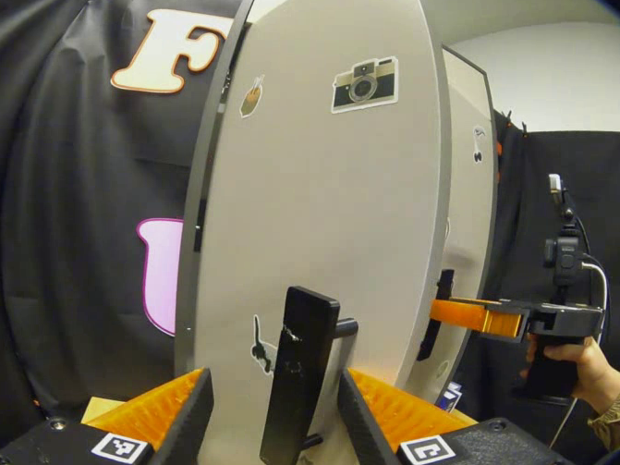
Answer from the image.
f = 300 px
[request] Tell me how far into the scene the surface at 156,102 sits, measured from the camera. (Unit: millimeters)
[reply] 508 mm
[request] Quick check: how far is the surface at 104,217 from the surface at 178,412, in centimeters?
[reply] 56.2 cm
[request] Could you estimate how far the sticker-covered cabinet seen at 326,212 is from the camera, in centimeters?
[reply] 16.8 cm
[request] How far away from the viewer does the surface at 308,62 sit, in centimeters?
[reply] 19.5 cm
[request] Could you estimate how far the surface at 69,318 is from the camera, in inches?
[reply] 18.4 in
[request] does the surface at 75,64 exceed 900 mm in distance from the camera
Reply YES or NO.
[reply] NO
